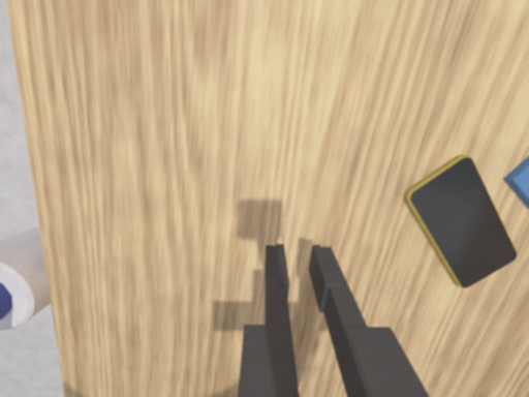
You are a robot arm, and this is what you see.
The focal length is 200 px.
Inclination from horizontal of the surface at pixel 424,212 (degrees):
2
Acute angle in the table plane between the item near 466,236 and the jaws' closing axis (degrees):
51
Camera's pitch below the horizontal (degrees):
75
